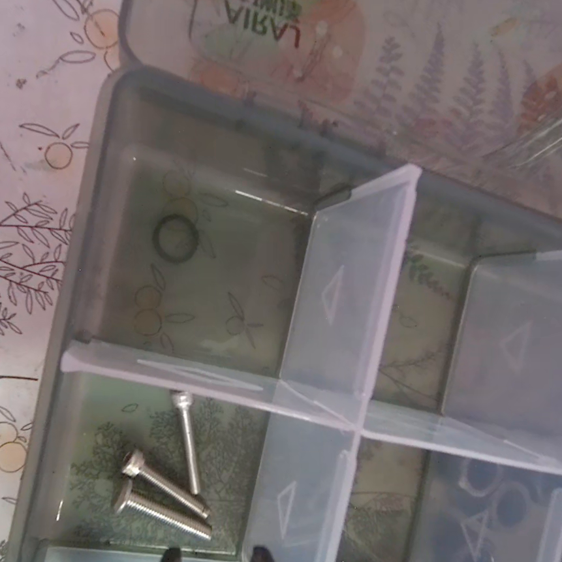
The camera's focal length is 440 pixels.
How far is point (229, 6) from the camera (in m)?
0.15
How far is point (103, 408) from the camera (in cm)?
14.6
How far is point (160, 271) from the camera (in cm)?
14.7
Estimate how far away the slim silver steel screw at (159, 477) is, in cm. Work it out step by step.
Physical size ≈ 3.2 cm
Edge pixels: (125, 458), (204, 503)
Size in pixels = √((204 - 125)² + (503 - 458)²) = 91 px
Depth = focal length · physical size / size in pixels = 440 · 3.2 / 91 = 15.5 cm
